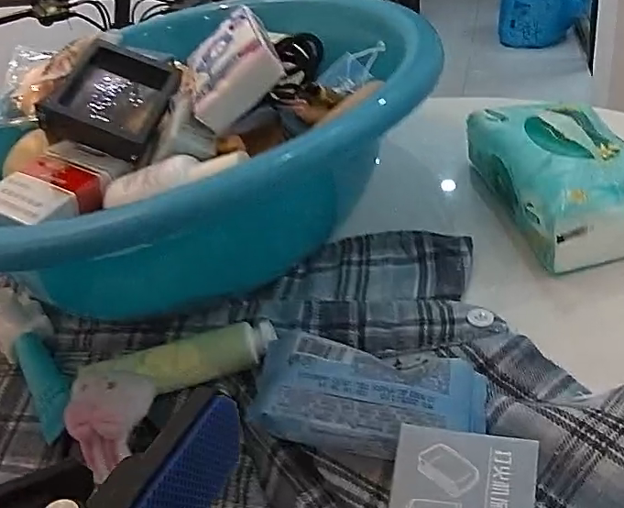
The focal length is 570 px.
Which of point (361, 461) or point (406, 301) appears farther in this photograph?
point (406, 301)

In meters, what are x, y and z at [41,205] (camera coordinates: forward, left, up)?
(0.281, 0.149, 0.023)

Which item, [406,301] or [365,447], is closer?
[365,447]

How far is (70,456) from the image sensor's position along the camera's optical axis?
24.1 cm

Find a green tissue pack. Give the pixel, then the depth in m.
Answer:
(567, 188), 0.253 m

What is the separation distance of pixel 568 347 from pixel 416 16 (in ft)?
0.730

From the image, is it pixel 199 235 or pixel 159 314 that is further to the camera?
pixel 159 314

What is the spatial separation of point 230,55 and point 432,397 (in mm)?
200

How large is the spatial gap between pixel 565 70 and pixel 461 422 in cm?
229.4

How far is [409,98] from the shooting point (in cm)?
24.2

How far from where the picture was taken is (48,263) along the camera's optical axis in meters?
0.199

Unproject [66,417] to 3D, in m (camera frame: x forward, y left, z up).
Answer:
(0.227, 0.113, -0.070)

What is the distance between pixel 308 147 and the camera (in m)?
0.213

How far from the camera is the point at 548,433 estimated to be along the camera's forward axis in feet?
0.624

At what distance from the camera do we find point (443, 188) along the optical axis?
347 mm

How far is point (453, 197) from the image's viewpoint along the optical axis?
0.338 m

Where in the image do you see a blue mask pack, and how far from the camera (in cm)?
(375, 390), 20.3 cm

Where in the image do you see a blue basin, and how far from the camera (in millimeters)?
[219, 243], 246 millimeters

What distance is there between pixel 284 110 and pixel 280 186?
0.106m

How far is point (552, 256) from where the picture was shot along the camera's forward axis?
261mm
